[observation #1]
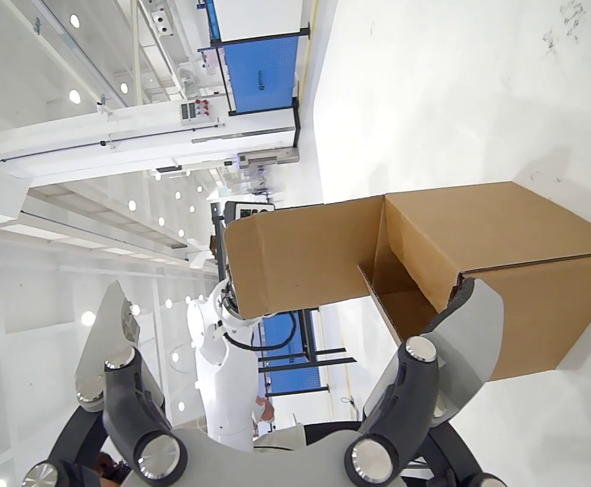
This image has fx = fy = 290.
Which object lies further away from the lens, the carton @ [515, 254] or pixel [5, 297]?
Pixel [5, 297]
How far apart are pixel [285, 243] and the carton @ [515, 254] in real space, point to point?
0.4 ft
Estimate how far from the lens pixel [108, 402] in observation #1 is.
0.2 ft
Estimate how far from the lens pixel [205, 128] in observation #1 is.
12.1 ft
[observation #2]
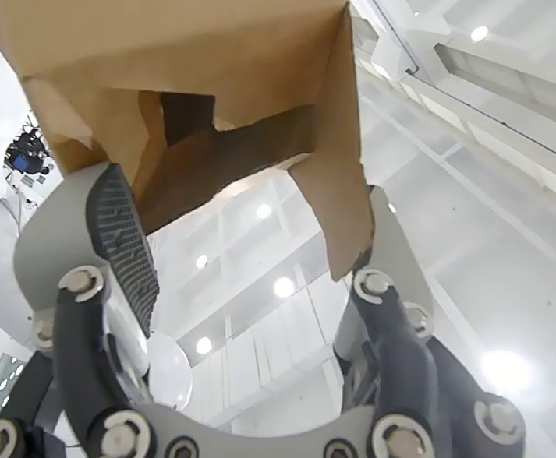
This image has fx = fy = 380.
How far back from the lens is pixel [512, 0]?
16.4 ft
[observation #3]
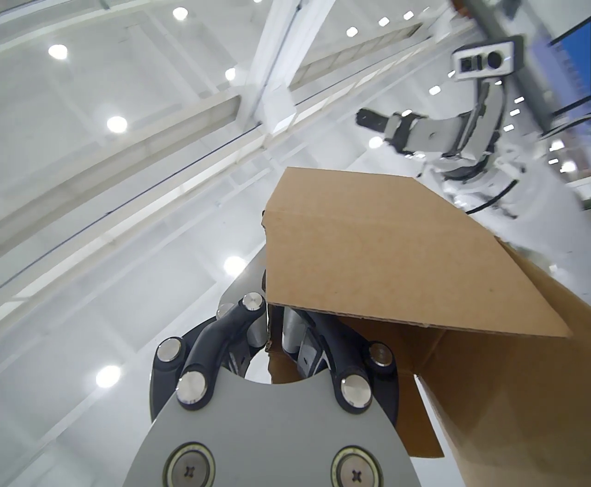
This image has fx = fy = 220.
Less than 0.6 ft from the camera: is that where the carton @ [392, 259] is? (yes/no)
Yes
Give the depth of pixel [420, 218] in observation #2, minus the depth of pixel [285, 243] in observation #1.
18.4 ft
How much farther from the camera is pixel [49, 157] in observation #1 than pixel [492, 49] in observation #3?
9.8 ft
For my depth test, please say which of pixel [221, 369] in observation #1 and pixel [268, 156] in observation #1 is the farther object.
Pixel [268, 156] in observation #1
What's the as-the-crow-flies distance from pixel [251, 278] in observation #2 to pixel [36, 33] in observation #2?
21.9 ft
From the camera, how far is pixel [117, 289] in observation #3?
10.6 ft
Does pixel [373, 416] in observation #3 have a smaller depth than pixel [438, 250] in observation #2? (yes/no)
Yes
